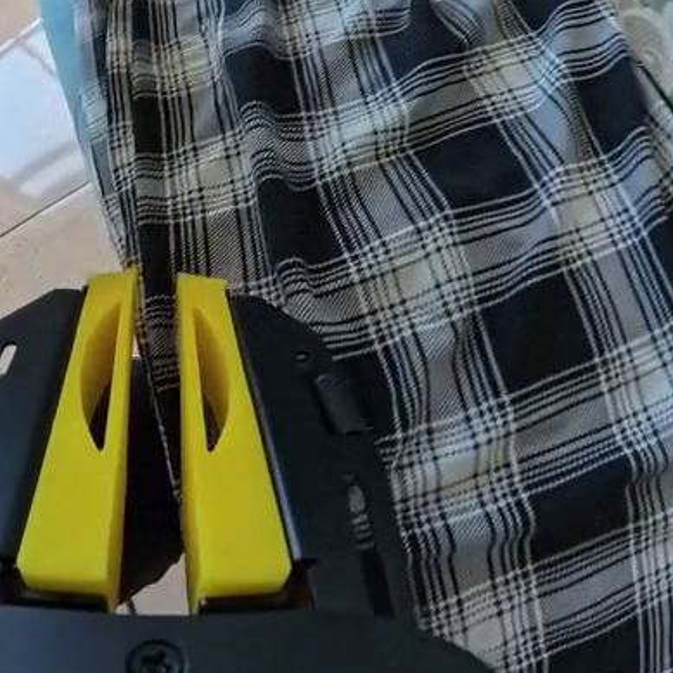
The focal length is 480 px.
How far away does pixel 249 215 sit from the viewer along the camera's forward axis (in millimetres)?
144

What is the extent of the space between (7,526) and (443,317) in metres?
0.12

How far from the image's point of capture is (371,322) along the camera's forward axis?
0.14m

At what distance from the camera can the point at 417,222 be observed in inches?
5.60

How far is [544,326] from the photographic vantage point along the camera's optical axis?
13.5cm

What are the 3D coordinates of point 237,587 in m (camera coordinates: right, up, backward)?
(-0.011, -0.034, -0.062)

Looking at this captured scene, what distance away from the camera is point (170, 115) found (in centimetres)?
15.4

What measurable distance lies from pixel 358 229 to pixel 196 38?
100 millimetres

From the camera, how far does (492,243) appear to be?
0.14 m

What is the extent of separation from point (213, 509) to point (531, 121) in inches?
5.62

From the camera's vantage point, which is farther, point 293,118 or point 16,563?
point 293,118

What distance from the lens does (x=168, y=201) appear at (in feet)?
0.48

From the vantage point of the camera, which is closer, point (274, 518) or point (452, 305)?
point (274, 518)

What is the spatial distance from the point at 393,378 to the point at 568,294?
55 millimetres

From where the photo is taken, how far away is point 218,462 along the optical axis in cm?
7.5

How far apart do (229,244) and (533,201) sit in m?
0.09

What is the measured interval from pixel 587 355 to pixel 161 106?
15.8 cm

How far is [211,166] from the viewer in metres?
0.15

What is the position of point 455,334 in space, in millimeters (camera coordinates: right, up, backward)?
(33, 0, -136)

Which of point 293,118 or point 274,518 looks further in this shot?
point 293,118

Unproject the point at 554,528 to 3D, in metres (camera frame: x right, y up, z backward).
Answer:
(0.061, -0.050, -0.125)
